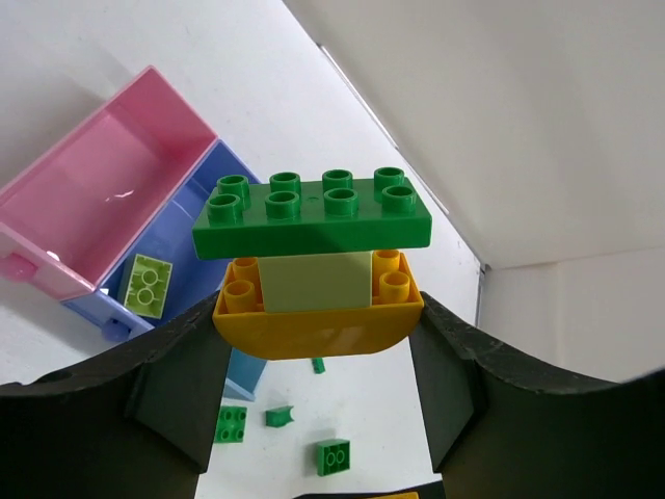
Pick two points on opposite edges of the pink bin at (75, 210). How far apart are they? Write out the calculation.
Actual size ~ 18.0 cm
Edge pixels: (7, 277), (191, 108)
Size in pixels = sqrt((191 - 7)**2 + (277 - 108)**2) = 250 px
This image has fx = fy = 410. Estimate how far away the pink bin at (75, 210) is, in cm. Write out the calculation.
Depth = focal length * actual size / size in pixels = 410 * 18.0 / 250 = 29.5 cm
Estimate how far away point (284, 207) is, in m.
0.108
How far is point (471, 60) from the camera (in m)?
0.594
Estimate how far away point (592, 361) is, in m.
0.750
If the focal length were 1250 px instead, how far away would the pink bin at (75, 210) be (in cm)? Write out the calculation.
Depth = focal length * actual size / size in pixels = 1250 * 18.0 / 250 = 90.0 cm
